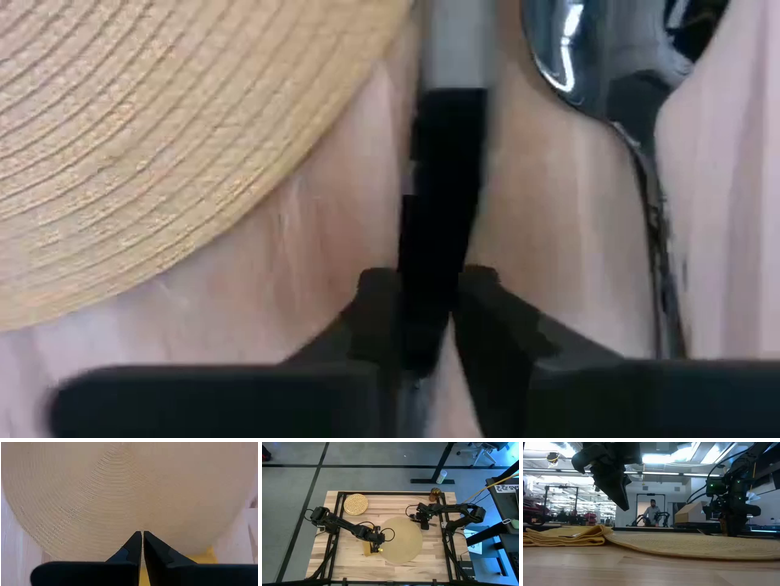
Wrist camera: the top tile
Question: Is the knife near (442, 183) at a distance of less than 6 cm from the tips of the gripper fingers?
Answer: yes

